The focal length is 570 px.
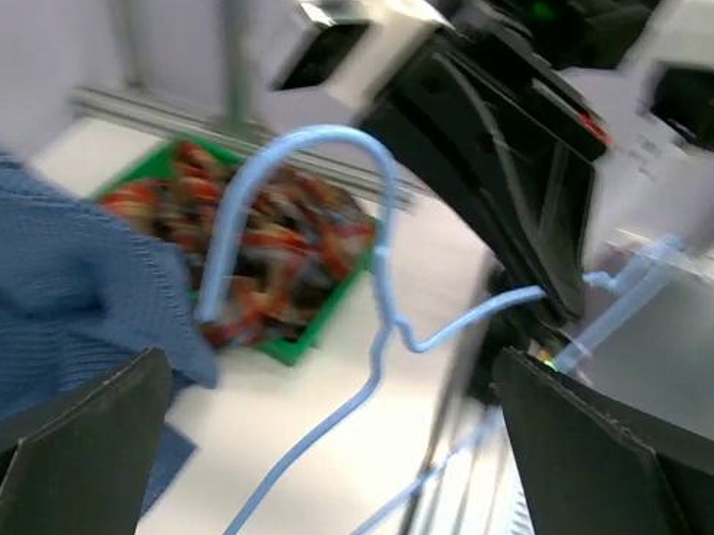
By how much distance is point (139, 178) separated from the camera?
0.744 m

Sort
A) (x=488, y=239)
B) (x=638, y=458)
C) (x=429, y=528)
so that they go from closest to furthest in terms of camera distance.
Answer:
(x=638, y=458)
(x=488, y=239)
(x=429, y=528)

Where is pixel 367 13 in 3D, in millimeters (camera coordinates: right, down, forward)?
(4, -104, 237)

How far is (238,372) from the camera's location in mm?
677

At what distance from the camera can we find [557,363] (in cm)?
74.2

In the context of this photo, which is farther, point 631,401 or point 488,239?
point 631,401

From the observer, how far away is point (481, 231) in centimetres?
25.1

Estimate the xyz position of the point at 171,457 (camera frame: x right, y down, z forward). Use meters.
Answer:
(-0.199, 0.203, 0.594)

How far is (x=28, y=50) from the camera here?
83.4cm

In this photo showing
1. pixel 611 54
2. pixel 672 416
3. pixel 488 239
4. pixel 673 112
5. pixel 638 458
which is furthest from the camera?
pixel 672 416

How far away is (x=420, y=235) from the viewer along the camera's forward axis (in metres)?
0.871

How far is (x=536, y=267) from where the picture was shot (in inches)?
9.35

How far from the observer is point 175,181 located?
74.7 centimetres

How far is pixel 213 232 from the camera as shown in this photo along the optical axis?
2.280 feet

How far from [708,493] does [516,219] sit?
17.9 cm

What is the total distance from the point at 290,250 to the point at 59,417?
0.586m

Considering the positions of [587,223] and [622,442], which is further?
[587,223]

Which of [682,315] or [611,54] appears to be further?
[682,315]

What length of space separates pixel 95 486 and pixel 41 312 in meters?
0.534

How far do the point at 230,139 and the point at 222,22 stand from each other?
0.188m

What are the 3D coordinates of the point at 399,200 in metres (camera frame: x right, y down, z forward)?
(0.067, -0.105, 0.906)

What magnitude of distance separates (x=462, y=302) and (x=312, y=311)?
22.3cm
